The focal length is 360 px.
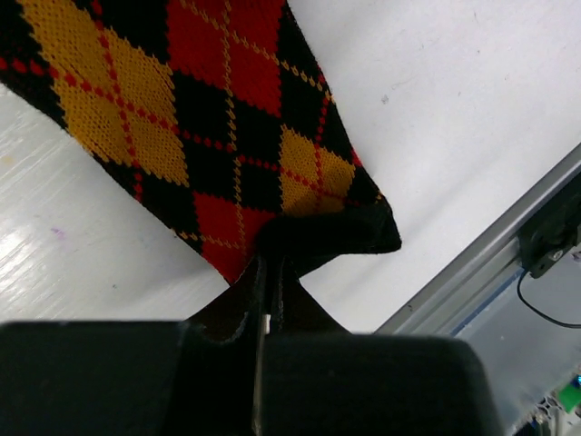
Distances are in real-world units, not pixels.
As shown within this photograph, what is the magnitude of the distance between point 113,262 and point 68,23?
77 millimetres

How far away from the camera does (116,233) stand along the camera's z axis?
0.12 m

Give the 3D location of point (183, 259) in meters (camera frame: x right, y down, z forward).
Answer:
(-0.042, 0.016, 0.142)

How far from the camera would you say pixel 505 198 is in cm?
23.2

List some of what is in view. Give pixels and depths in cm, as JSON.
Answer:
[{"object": "black argyle sock", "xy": [227, 118], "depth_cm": 11.4}]

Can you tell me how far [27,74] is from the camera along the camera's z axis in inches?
3.53

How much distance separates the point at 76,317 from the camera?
133mm

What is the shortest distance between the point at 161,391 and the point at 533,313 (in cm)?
42.0

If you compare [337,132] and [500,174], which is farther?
[500,174]

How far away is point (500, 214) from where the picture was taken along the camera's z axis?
9.44 inches

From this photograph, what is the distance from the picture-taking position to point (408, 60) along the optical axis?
0.476ft

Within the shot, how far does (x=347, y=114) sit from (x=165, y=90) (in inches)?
2.86

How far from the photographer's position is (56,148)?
10.4 cm

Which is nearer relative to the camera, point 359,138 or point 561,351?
point 359,138

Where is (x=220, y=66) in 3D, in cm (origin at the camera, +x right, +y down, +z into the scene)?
(-2.1, -4.6, 10.7)

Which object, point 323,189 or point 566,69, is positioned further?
point 566,69

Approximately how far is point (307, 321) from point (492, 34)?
15.9cm

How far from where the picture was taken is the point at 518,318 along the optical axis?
1.114 ft
